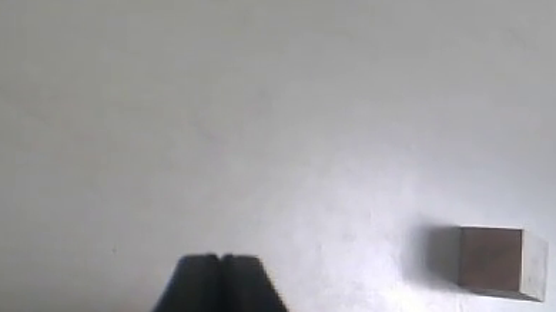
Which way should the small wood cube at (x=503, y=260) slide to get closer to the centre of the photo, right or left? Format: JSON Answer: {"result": "left"}
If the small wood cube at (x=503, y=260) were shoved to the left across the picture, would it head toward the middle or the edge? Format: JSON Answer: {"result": "the middle"}
